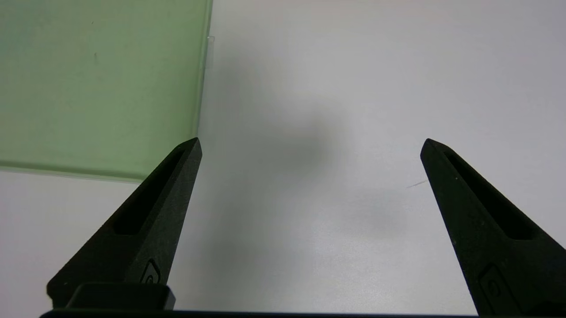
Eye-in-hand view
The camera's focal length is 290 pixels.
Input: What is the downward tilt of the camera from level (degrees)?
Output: 85 degrees
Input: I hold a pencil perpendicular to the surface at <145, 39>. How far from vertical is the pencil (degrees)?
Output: 1 degree
